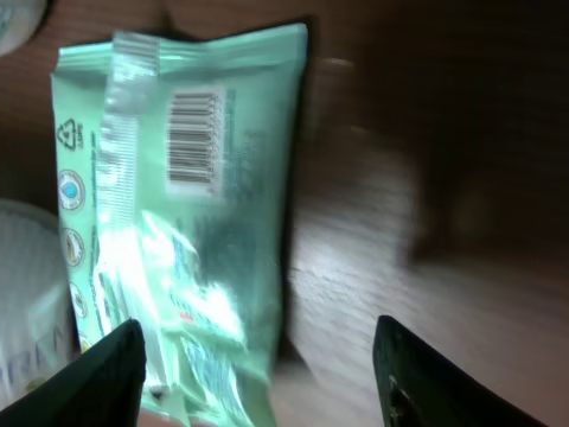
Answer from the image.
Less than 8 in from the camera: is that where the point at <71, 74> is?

Yes

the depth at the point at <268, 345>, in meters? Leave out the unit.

0.122

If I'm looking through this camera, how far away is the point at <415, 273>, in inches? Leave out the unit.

4.4

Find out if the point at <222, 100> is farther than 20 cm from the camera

No

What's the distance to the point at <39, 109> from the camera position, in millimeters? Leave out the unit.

138

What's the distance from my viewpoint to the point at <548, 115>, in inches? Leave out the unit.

3.5

